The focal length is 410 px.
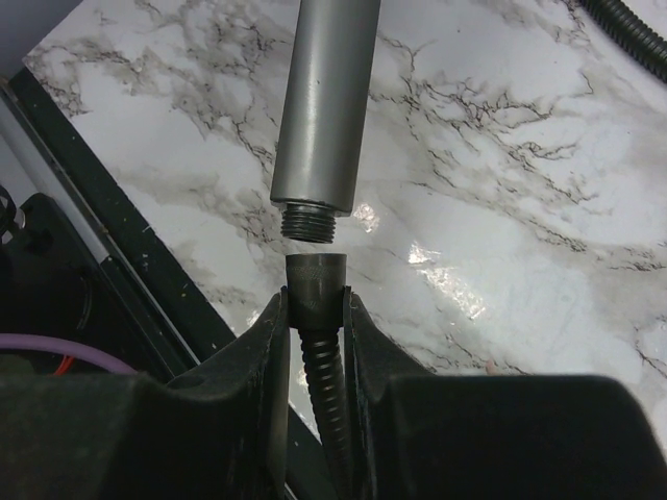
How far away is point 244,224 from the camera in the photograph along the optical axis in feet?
0.881

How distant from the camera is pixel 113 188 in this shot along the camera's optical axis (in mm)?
309

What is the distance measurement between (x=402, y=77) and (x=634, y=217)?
159 millimetres

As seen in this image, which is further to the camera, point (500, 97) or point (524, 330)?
point (500, 97)

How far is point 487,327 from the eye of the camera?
8.44 inches

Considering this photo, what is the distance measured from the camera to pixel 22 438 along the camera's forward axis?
0.031 m

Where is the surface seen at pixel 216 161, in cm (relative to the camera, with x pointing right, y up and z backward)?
(-8.5, 6.4, -28.9)

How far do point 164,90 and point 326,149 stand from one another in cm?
24.0

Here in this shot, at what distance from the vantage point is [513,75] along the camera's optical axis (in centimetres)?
25.0

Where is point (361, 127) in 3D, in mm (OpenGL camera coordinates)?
(9, 46, -151)

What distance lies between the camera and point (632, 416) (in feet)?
0.104

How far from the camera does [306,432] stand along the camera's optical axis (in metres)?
0.223

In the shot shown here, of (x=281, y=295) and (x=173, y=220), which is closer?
(x=281, y=295)

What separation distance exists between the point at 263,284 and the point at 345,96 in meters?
0.141

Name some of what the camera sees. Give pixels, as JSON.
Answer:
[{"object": "bare thread", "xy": [310, 222]}]

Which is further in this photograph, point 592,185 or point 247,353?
point 592,185

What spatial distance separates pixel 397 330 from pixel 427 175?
0.309 ft

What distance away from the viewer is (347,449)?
0.464 ft
